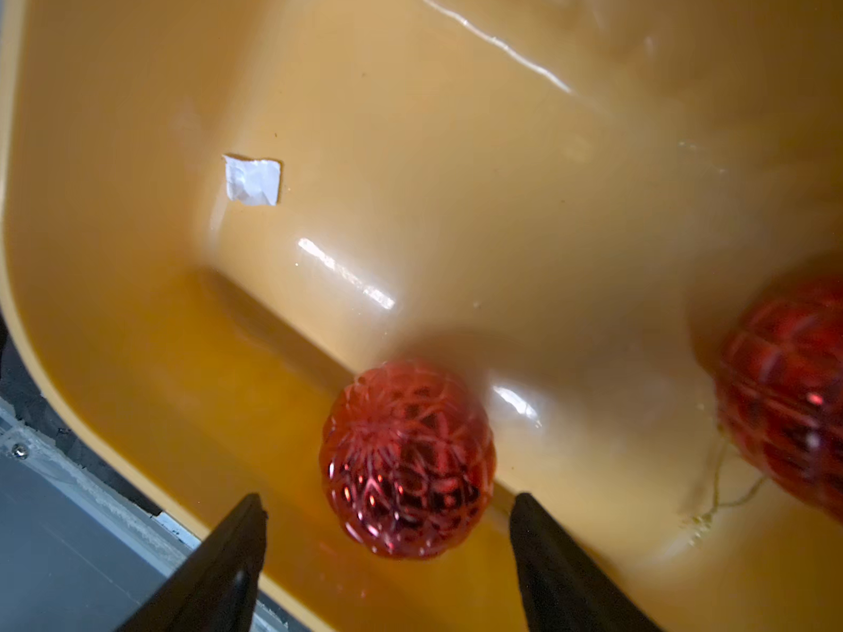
Up-down offset from the TCP line to the shallow yellow plastic tray at <564, 170>, per the wrist camera in centimeters? A rough figure will do. Write numbers in words.
Eight centimetres up.

From the wrist cam's point of view, where is the glittery faceted red ball bauble at <407, 451> relative to the gripper's aim, horizontally and vertically in centimeters? A rough figure will do. Write numbers in words.
One centimetre right, one centimetre up.

Tell me whether the jaws would still fall short of the shallow yellow plastic tray at <564, 170> once pushed 7 centimetres along their axis. (yes/no)
No.

What lateral correction lines the TCP up with the shallow yellow plastic tray at <564, 170> in centimeters? A rough figure will do. Write numbers in words.
Five centimetres right.

